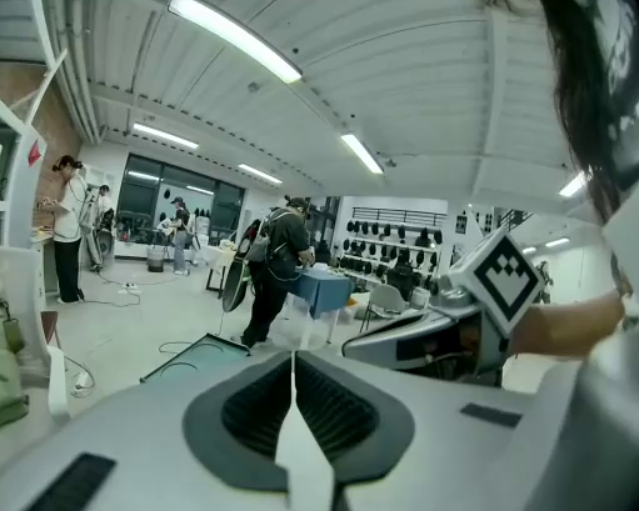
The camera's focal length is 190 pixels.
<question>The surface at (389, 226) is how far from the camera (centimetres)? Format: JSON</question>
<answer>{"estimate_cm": 374}</answer>
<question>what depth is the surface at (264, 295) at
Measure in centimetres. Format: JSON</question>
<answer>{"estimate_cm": 149}</answer>
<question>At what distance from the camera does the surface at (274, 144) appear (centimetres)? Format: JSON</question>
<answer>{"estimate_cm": 319}</answer>
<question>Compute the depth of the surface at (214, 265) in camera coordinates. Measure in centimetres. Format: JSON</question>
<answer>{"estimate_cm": 230}</answer>
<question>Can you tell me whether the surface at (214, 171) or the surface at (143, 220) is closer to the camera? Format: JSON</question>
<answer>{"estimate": "surface at (143, 220)"}</answer>
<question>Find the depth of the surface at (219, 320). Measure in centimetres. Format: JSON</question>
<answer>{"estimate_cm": 190}</answer>
